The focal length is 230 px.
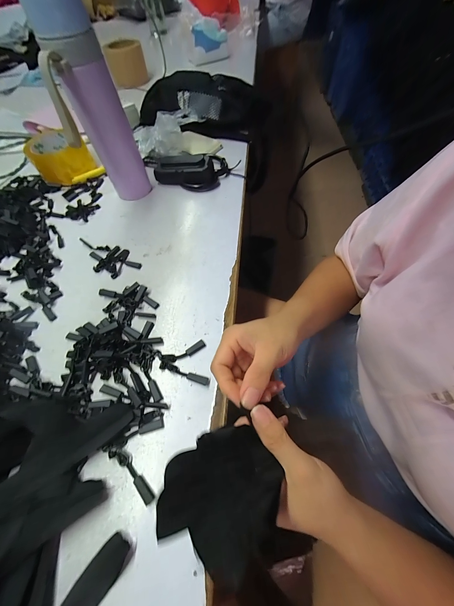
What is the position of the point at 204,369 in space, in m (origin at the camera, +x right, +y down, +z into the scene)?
(-0.025, 0.076, 0.255)

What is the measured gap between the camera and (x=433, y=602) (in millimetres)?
160

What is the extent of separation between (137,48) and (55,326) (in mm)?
793

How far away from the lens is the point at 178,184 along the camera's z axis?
0.418m

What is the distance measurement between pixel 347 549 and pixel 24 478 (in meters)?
0.263

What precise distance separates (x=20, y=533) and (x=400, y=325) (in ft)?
1.194

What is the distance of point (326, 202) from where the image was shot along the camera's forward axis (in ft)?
5.913

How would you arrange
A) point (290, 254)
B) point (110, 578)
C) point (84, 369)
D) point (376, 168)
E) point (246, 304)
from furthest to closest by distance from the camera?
point (376, 168) → point (290, 254) → point (246, 304) → point (84, 369) → point (110, 578)

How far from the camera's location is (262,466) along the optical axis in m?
0.159

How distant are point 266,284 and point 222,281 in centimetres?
37.5

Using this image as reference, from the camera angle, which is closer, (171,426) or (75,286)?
(171,426)

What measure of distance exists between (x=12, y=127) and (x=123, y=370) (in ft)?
2.364

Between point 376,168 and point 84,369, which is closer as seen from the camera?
point 84,369

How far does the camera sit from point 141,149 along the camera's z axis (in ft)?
1.583

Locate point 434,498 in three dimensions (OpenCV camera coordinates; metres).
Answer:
(0.161, 0.152, 0.175)

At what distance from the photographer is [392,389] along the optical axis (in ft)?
0.664

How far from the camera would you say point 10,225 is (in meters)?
0.357

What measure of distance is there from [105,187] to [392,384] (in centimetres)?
54.0

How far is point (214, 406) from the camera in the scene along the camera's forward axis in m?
0.238

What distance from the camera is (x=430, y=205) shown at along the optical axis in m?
0.198

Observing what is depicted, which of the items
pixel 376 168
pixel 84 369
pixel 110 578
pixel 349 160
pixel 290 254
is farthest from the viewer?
pixel 349 160

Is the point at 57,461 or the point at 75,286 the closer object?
the point at 57,461

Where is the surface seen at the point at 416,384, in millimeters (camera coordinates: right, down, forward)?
(159, 69, 189)
